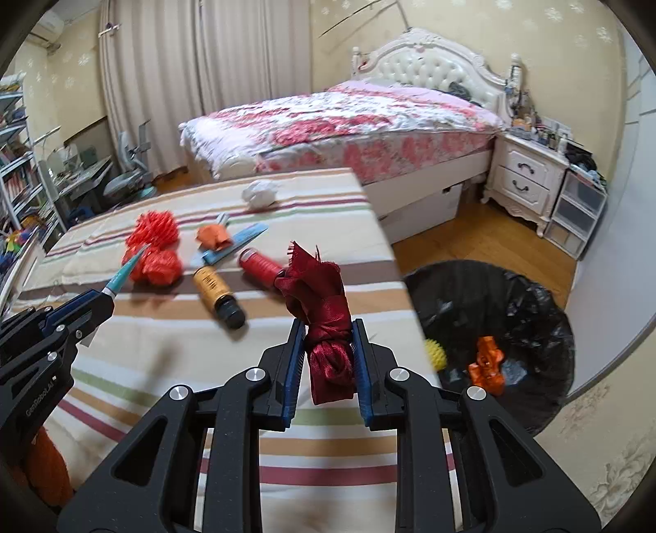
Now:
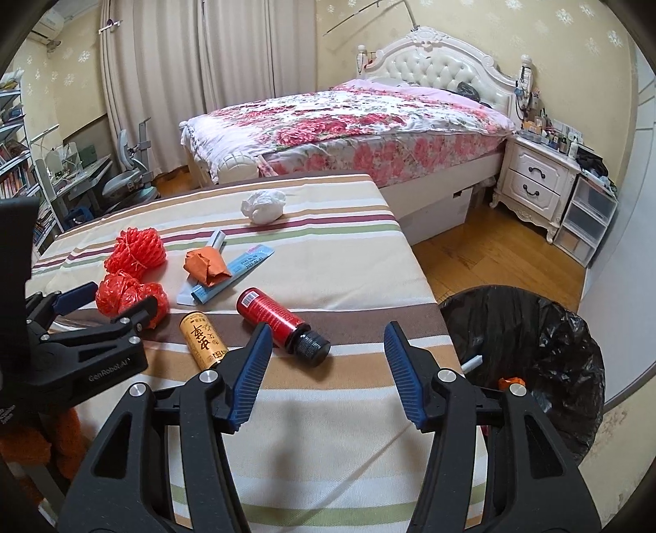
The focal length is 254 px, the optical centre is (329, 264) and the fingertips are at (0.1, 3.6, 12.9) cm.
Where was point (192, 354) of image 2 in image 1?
[202, 298]
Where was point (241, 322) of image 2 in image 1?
[242, 274]
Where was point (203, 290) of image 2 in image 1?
[211, 254]
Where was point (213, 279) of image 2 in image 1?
[220, 245]
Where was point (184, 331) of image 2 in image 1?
[196, 281]
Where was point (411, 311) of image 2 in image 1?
[372, 265]
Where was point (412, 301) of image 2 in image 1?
[375, 258]
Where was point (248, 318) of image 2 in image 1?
[247, 269]
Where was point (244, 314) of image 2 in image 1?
[244, 266]
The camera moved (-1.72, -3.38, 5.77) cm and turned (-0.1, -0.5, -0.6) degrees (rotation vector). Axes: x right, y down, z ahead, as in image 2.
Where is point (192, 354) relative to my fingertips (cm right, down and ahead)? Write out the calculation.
Same point in image 1: (202, 298)
Lens distortion: too large to triangulate
Estimated depth ≈ 15.6 cm
Right of the camera ≈ -9.9 cm
Down from the camera ≈ 6.5 cm
Offset = (right, down, depth) - fingertips = (-9.9, 6.5, 15.6) - (0.1, 3.6, 12.9) = (-10.0, 2.9, 2.7) cm
Would closing now pinch that exact spot? no
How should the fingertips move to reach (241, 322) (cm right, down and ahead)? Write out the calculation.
Same point in image 1: (242, 274)
Lens distortion: small
Corrected for the turn = (242, 274) rotated by (0.1, 0.5, 0.6) degrees = (244, 273)
Shift in y = 273 - 322 = -49 px
Pixels from centre = 273 - 264 = 9 px
Depth = (focal length · move down - pixels from centre · move ahead) / shift = (254 · (-3.38) - 9 · 5.77) / (-49) = (-858.52 - 51.93) / (-49) = -910.45 / (-49) = 18.6 cm
Right of the camera ≈ -6.8 cm
Down from the camera ≈ 4.5 cm
Offset = (right, down, depth) - fingertips = (-6.8, 4.5, 18.6) - (0.1, 3.6, 12.9) = (-6.9, 0.9, 5.7) cm
Would closing now pinch that exact spot? no
